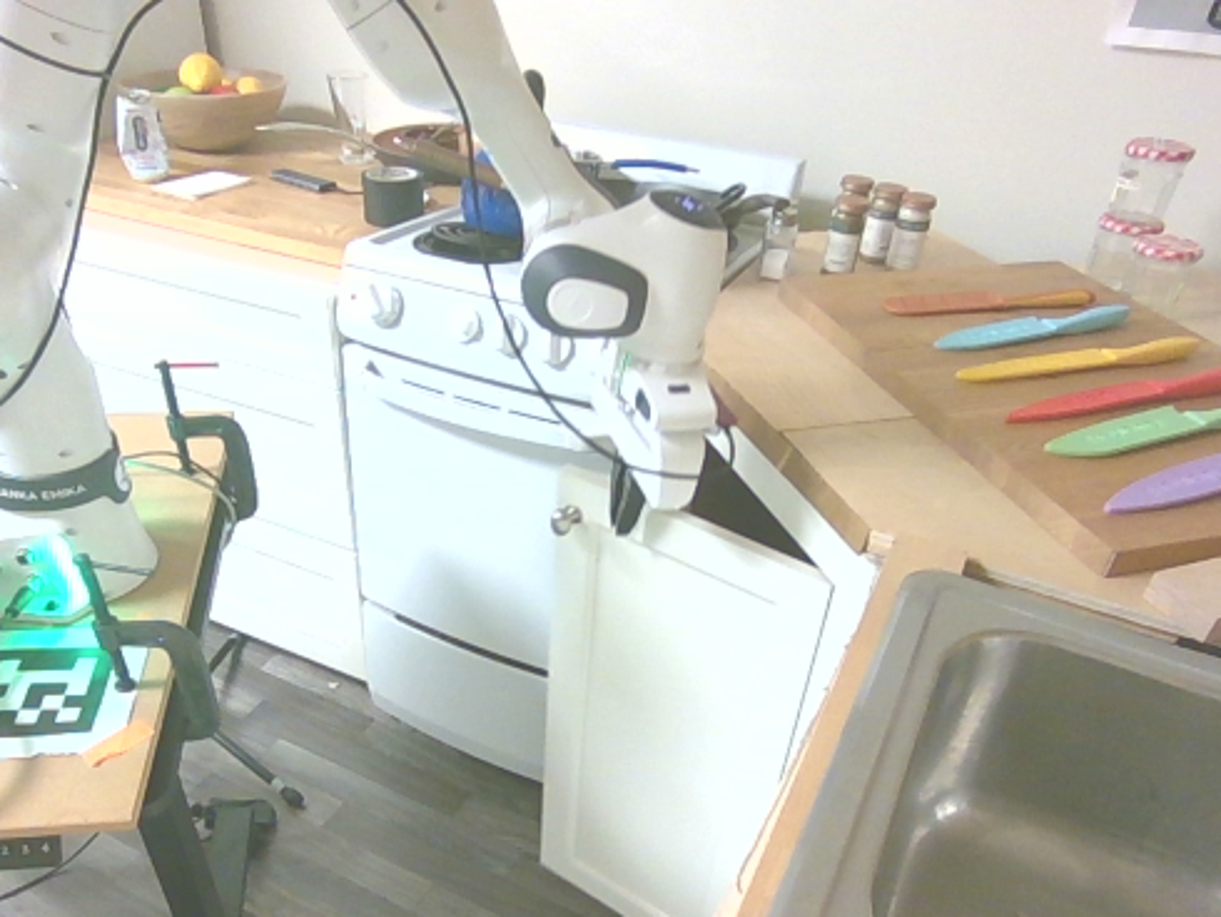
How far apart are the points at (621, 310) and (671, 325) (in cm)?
5.0
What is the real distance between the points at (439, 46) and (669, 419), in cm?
34.2
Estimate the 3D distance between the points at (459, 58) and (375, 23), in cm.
6.3
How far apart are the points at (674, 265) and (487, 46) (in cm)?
22.0
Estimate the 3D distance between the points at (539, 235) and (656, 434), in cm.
19.9
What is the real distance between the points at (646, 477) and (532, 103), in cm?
33.9
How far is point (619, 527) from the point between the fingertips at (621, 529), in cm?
1.5
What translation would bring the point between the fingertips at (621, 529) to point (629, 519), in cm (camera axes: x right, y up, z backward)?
0.6, 0.9, 2.0
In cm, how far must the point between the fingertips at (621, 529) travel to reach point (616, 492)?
4.8
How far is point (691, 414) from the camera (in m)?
0.870
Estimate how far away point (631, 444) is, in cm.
95.3
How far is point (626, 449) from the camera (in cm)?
96.6
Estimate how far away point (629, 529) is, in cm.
104.6
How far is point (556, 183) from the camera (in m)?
0.889
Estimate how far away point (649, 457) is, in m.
0.917
